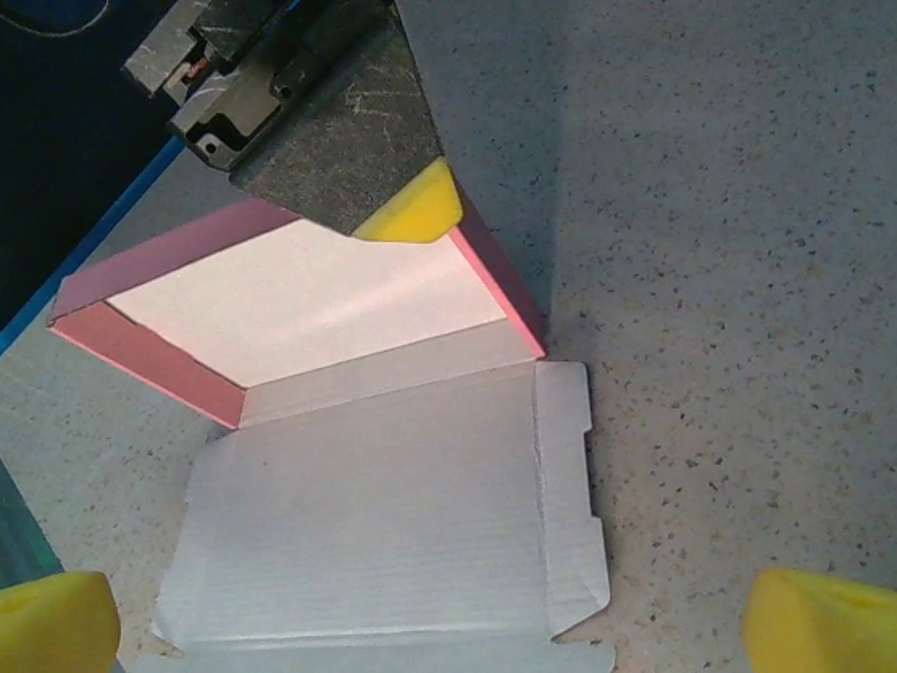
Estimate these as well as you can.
Projected onto the approach axis, the distance from the fingertips to the paper box located at (389, 554) comes to 0.15 m.
Horizontally, the paper box located at (389, 554) is offset from the gripper to the left.
